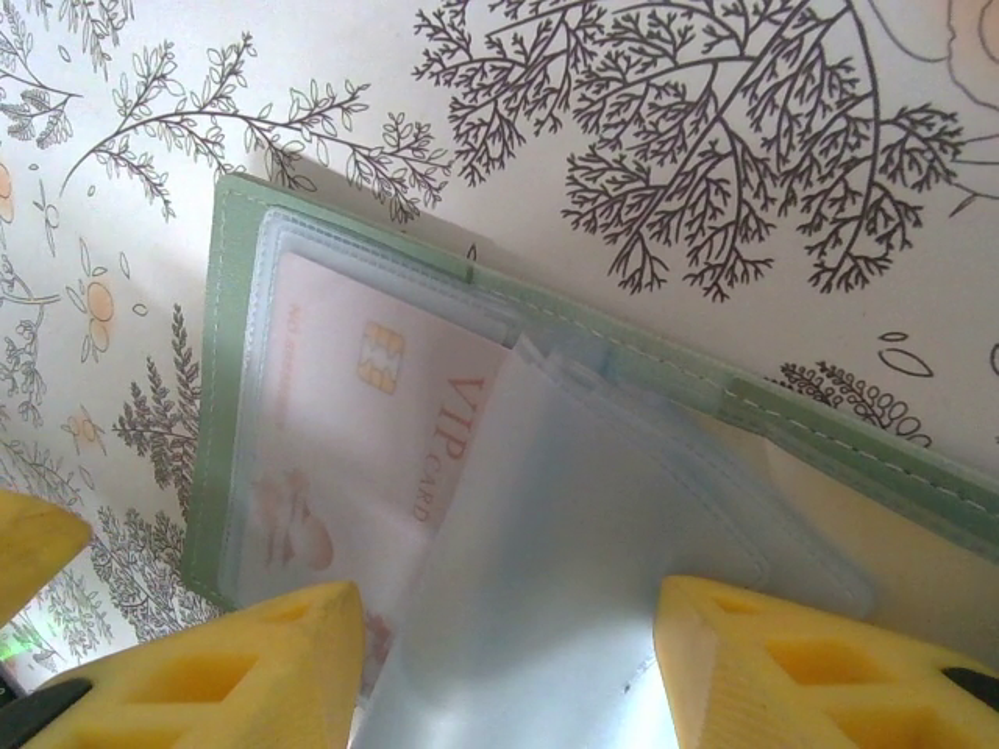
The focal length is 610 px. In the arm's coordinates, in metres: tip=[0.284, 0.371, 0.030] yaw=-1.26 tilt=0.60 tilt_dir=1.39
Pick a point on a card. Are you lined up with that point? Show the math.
Card: pixel (336, 453)
Where the gripper would land, going straight down: (530, 588)
Offset right in the picture: about -0.042 m
Offset up in the picture: about 0.017 m
Picture right, in the arm's axes = (cos(yaw), sin(yaw)) = (cos(-1.26), sin(-1.26)) = (0.306, -0.952)
Picture up, in the arm's axes = (-sin(yaw), cos(yaw)) = (0.952, 0.306)
Move = offset right * picture right + offset up * picture up = -0.042 * (0.306, -0.952) + 0.017 * (0.952, 0.306) = (0.003, 0.045) m
Target = tip + move = (0.284, 0.371) + (0.003, 0.045) = (0.287, 0.416) m
Distance to move = sqrt(0.003^2 + 0.045^2) = 0.045 m
Lined up (within 0.02 m)? 0.045 >= 0.02, so no
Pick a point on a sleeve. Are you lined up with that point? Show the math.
Sleeve: pixel (601, 500)
Where the gripper would land, going straight down: (530, 588)
Offset right in the picture: about 0.012 m
Offset up in the picture: about 0.016 m
Picture right, in the arm's axes = (cos(yaw), sin(yaw)) = (cos(-1.26), sin(-1.26)) = (0.306, -0.952)
Picture up, in the arm's axes = (-sin(yaw), cos(yaw)) = (0.952, 0.306)
Move = offset right * picture right + offset up * picture up = 0.012 * (0.306, -0.952) + 0.016 * (0.952, 0.306) = (0.019, -0.007) m
Target = tip + move = (0.284, 0.371) + (0.019, -0.007) = (0.303, 0.364) m
Distance to move = sqrt(0.019^2 + (-0.007)^2) = 0.02025 m
Lined up (within 0.02 m)? 0.02025 >= 0.02, so no
